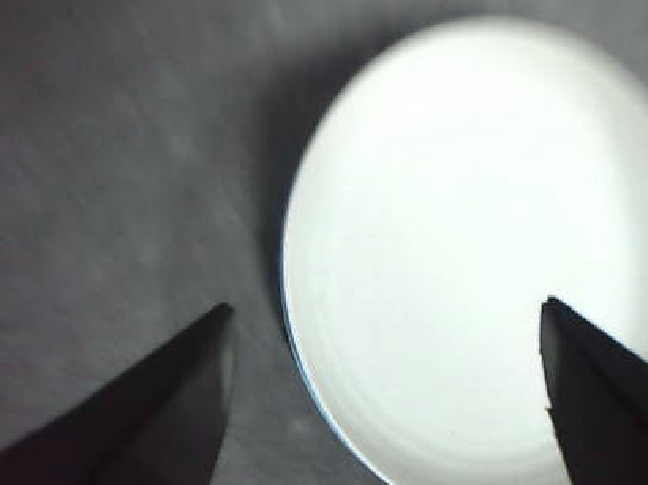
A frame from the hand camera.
Input: Which side would I find the white plate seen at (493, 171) on relative to my fingers, left or right? Reply in plain English.
Output: The white plate lies to the gripper's right.
Input: Determine if the end effector, advanced 0.31 m along its pointing direction, would still be short of the white plate.
Output: no
